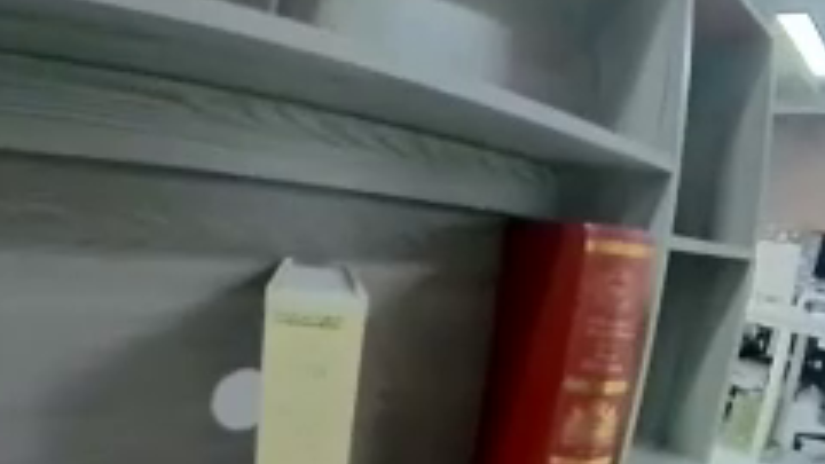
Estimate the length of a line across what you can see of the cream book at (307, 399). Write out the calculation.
Actual size ~ 4.3 cm
Endpoints: (261, 396), (354, 403)
Size in the image = sqrt((354 - 261)**2 + (403 - 396)**2) = 93 px
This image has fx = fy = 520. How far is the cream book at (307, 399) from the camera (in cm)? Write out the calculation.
Depth = focal length * actual size / size in the image = 520 * 4.3 / 93 = 24.0 cm
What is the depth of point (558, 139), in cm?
34.1
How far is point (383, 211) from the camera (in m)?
0.402
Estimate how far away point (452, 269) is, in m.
0.454
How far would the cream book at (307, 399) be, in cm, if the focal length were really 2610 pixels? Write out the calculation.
Depth = focal length * actual size / size in the image = 2610 * 4.3 / 93 = 120.7 cm
